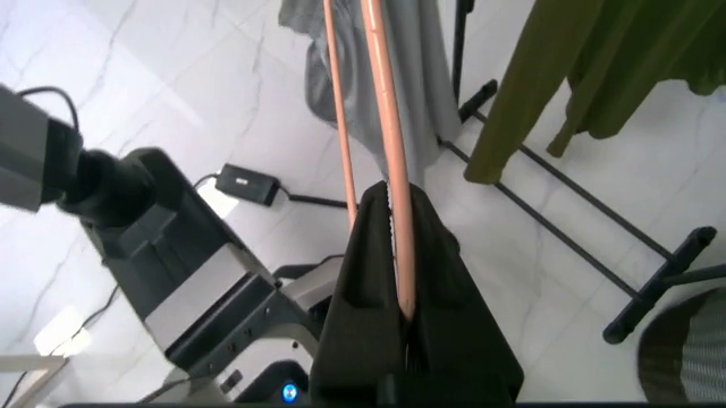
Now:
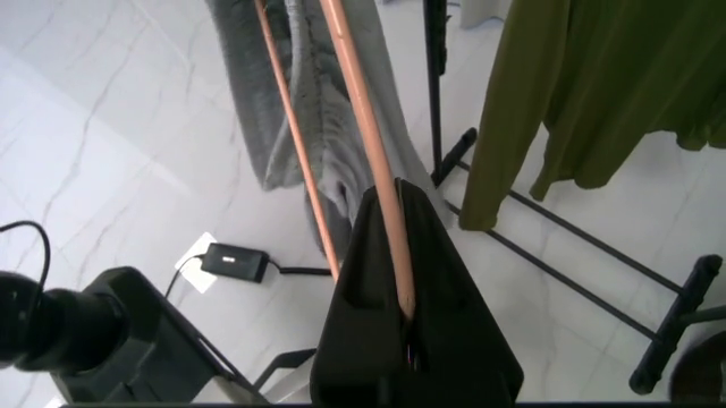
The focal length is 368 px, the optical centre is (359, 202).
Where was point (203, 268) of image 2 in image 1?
[217, 186]
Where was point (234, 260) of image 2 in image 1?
[246, 182]
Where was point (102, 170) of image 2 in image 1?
[126, 86]
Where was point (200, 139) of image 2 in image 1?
[223, 65]
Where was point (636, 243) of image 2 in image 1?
[637, 208]
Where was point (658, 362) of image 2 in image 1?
[634, 316]
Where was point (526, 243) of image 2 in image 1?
[529, 196]
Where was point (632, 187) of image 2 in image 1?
[643, 155]
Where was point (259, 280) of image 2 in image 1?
[268, 204]
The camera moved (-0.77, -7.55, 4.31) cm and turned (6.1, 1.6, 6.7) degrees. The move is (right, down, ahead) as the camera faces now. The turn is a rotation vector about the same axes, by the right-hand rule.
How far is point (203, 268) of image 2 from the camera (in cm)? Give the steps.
Match in image 1: (217, 186)
Lens distortion: small
Without the rotation = (217, 186) rotated by (-6.1, -1.6, -6.7) degrees = (206, 243)
Disparity in y = 243 − 268 = -25 px
Pixels from centre = 243 − 202 = 41 px
Depth = (focal length × move down − pixels from centre × move ahead) ÷ disparity = (368 × (-7.55) − 41 × 4.31) ÷ (-25) = (-2778.4 − 176.71) ÷ (-25) = -2955.11 ÷ (-25) = 118.2 cm
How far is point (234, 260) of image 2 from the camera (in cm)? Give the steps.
Match in image 1: (246, 182)
Lens distortion: small
Without the rotation = (246, 182) rotated by (-6.1, -1.6, -6.7) degrees = (235, 235)
Disparity in y = 235 − 260 = -25 px
Pixels from centre = 235 − 202 = 33 px
Depth = (focal length × move down − pixels from centre × move ahead) ÷ disparity = (368 × (-7.55) − 33 × 4.31) ÷ (-25) = (-2778.4 − 142.23) ÷ (-25) = -2920.63 ÷ (-25) = 116.8 cm
